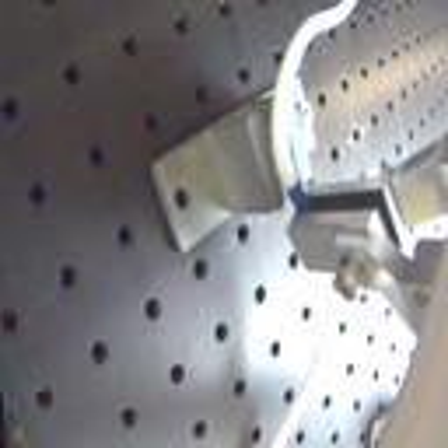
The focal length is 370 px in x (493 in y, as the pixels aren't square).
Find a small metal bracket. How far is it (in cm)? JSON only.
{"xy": [218, 173], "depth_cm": 15.6}
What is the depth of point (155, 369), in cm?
14.4
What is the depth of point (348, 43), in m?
0.21
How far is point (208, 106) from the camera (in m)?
0.16
